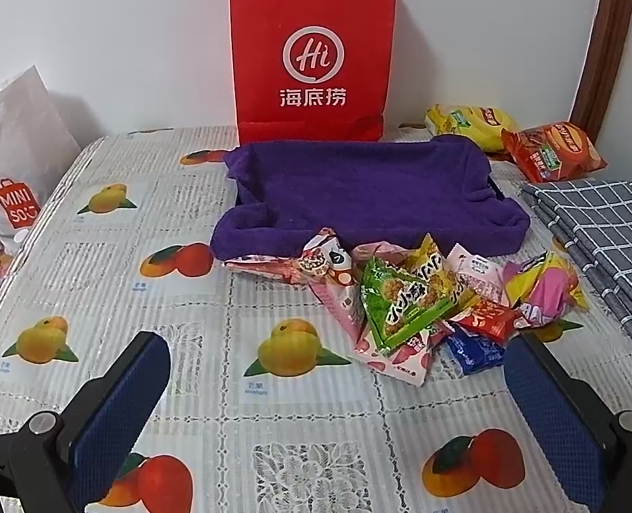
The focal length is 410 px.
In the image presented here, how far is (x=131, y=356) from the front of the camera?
94 mm

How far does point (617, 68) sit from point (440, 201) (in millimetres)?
534

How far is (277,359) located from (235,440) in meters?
0.082

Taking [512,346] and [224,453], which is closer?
[512,346]

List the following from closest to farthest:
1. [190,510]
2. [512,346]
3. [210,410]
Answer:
[512,346] < [190,510] < [210,410]

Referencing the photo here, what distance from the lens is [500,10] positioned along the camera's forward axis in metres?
0.565

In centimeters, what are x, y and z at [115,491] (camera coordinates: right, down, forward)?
(-14.6, 17.3, 23.3)

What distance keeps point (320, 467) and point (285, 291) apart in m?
0.180

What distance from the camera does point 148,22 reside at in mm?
541

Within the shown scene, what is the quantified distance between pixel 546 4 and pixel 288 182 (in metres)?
0.585

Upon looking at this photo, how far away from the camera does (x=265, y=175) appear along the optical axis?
1.751ft

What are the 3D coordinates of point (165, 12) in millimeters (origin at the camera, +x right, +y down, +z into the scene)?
(-249, -384, 533)

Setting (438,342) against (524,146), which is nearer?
(438,342)

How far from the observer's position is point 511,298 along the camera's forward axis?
1.140 feet

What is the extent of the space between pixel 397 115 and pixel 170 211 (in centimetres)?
44.7

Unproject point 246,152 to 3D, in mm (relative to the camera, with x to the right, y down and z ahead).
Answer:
(-94, -138, 528)

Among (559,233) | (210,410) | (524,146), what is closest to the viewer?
(210,410)

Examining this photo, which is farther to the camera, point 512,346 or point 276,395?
point 276,395

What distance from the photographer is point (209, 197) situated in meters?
0.510

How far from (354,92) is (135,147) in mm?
370

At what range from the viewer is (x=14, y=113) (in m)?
0.473

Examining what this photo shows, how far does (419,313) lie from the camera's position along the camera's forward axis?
12.87 inches

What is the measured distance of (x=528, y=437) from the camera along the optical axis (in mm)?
269
